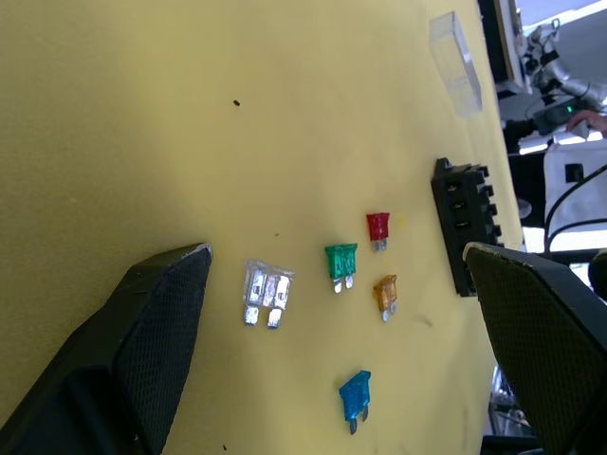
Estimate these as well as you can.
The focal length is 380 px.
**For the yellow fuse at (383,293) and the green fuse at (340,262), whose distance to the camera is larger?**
The yellow fuse.

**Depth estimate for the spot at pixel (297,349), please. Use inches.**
4.8 in.

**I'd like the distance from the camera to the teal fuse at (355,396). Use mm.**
140 mm.

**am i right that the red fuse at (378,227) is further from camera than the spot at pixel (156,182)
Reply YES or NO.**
YES.

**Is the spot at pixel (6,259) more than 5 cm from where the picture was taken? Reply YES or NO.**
YES.

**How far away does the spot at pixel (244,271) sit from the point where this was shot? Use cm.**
10.9 cm.

